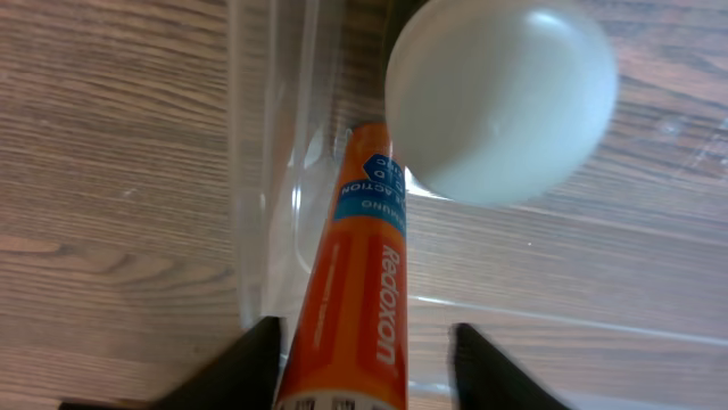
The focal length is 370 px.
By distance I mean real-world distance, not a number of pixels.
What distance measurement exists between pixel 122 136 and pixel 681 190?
0.279 metres

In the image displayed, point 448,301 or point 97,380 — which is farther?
point 97,380

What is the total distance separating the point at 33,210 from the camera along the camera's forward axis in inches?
8.18

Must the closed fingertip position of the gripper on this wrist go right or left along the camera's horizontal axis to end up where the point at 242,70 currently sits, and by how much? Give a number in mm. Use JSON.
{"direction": "left", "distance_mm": 52}

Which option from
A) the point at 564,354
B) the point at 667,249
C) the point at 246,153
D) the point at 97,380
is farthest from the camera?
the point at 97,380

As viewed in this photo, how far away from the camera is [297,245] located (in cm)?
21.4

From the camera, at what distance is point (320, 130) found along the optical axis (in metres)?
0.173

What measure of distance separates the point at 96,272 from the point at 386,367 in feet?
0.786

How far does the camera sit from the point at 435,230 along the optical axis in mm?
204

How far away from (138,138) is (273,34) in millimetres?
87

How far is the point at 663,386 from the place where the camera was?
28.0 cm

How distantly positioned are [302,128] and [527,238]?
0.442 ft

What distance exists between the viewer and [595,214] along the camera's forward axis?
19.3 cm

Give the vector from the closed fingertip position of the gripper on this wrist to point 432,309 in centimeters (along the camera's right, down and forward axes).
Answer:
(4.5, 3.3, 14.5)

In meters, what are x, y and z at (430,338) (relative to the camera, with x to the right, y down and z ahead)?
(0.045, 0.093, 0.258)

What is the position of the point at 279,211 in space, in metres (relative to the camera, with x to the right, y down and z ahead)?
(-0.047, 0.003, 0.200)

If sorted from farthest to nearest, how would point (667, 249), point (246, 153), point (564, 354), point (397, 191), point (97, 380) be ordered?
point (97, 380), point (564, 354), point (667, 249), point (246, 153), point (397, 191)

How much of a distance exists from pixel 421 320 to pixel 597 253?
11.4 centimetres

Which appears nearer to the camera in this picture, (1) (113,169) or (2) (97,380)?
(1) (113,169)

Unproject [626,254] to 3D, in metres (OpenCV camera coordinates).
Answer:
(0.148, 0.028, 0.208)

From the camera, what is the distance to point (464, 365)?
0.082 metres

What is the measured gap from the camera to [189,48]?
15.4 centimetres

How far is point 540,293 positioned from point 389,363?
0.186 metres

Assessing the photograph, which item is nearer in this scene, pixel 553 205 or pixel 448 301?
pixel 553 205

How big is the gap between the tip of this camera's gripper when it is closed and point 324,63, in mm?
113

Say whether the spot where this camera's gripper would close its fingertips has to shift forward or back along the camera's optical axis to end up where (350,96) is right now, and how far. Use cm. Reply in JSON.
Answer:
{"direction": "forward", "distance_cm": 6.8}

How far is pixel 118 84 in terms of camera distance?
165mm
